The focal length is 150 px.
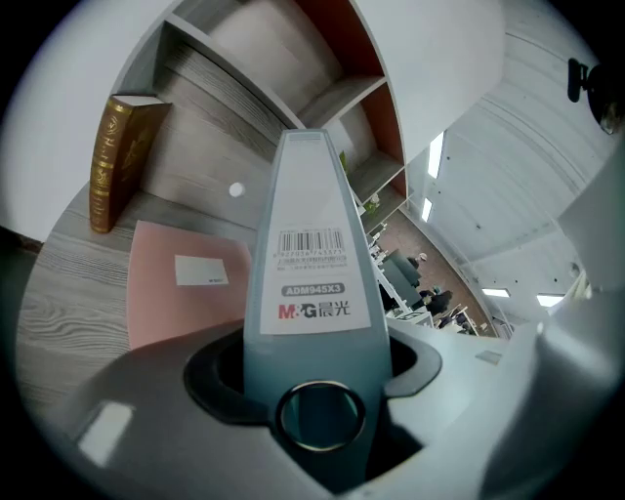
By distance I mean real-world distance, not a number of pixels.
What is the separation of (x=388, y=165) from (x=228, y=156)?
0.50m

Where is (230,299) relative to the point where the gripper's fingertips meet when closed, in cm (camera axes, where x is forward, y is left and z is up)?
(11.3, 14.9, -3.7)

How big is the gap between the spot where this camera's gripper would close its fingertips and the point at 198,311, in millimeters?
186

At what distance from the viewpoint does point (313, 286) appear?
8.1cm

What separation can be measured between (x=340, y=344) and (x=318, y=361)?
0.54 inches

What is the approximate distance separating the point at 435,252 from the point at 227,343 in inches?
207.43

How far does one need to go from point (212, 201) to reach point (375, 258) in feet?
8.58

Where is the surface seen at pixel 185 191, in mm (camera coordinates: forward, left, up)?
(297, 335, 142)

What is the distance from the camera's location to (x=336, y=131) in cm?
37.0

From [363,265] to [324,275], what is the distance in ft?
0.08

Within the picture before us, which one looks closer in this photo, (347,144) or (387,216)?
(347,144)

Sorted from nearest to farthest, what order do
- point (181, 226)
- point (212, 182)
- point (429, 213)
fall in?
point (181, 226) < point (212, 182) < point (429, 213)

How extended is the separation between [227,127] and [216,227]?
0.27 metres

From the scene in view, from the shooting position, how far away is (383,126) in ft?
1.11

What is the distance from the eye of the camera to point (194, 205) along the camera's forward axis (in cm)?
34.0

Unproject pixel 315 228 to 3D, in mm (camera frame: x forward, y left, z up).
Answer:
(99, -1, 13)

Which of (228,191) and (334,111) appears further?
(228,191)

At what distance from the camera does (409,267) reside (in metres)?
2.23

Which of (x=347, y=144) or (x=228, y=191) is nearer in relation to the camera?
(x=228, y=191)

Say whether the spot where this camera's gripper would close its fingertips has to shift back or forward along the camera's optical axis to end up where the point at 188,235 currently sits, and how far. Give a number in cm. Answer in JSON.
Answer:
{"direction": "forward", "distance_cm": 11.5}

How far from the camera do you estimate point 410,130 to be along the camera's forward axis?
46.9 cm

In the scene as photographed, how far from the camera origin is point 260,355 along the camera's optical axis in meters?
0.06

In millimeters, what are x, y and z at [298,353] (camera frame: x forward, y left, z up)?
(64, 8, -53)

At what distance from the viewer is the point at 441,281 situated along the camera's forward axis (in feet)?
11.54

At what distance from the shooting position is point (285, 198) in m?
0.11

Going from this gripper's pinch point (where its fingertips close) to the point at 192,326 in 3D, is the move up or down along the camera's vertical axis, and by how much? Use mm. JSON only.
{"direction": "down", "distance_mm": 53}

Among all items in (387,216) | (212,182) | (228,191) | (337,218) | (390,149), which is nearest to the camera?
(337,218)
